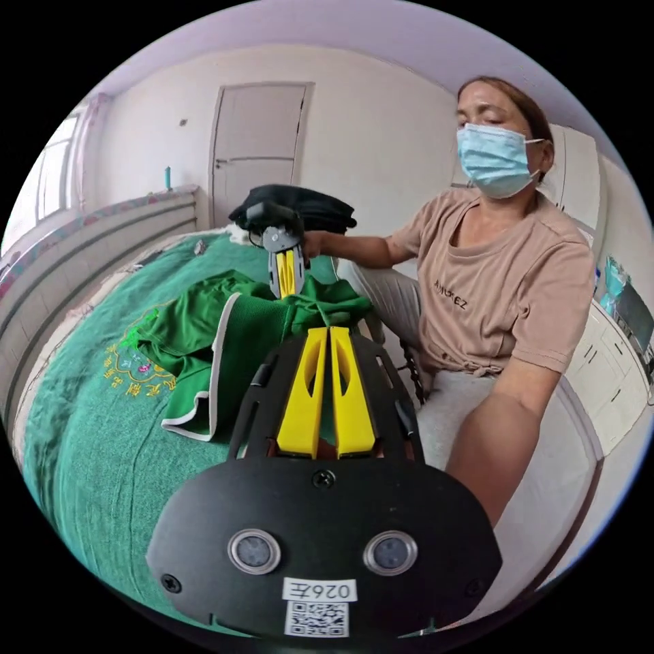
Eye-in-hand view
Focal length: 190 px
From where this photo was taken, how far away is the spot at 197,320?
39.1 centimeters

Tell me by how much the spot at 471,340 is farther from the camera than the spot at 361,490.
31.3 centimeters

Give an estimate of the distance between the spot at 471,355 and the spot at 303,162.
285.7 centimeters

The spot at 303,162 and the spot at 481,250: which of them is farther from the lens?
The spot at 303,162

